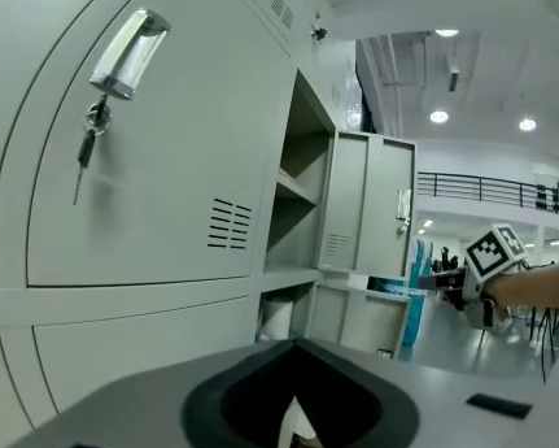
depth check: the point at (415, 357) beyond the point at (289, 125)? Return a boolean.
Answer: True
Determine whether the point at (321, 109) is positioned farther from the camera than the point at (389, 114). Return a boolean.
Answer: False
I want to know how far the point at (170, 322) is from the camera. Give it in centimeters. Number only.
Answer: 18.6
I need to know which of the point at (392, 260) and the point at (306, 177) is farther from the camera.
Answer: point at (306, 177)
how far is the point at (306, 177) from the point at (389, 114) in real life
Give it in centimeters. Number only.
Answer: 612.7
